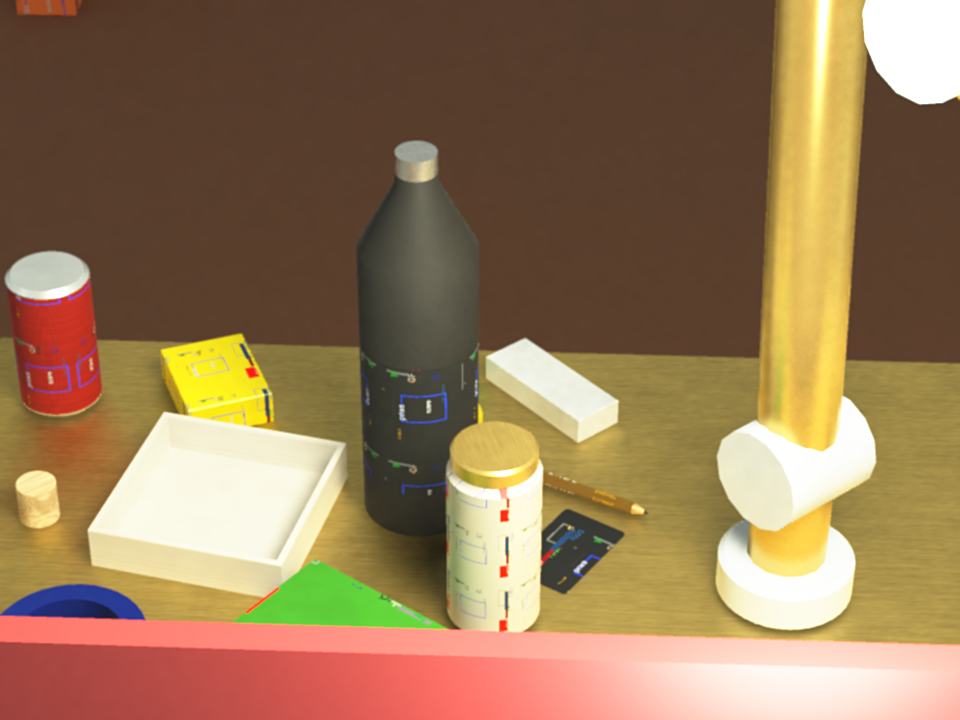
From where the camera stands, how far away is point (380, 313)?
166.8 cm

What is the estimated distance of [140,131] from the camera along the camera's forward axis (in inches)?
163.45

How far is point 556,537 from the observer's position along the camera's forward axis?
1.773m

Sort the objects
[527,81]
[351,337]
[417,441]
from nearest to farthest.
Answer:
[417,441]
[351,337]
[527,81]

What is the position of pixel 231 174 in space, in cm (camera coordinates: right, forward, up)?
(-42.8, 403.1, 32.0)

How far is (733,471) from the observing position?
165.3cm

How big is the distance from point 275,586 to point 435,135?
8.203ft

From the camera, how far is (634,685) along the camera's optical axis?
3.996 feet

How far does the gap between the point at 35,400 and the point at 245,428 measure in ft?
0.611

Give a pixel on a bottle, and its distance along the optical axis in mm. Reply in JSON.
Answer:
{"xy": [415, 344], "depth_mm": 1673}

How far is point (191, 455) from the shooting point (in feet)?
6.075

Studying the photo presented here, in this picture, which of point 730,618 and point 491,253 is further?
point 491,253

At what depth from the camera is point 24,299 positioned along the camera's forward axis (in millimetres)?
1830

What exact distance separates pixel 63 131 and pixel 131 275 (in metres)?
0.499

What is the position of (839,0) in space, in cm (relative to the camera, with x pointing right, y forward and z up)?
(22.1, 143.5, 22.1)

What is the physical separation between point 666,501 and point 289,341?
1.867m

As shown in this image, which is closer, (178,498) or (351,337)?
(178,498)

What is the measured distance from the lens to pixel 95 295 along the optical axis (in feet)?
12.214

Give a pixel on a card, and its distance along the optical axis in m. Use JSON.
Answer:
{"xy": [573, 549], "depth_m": 1.762}
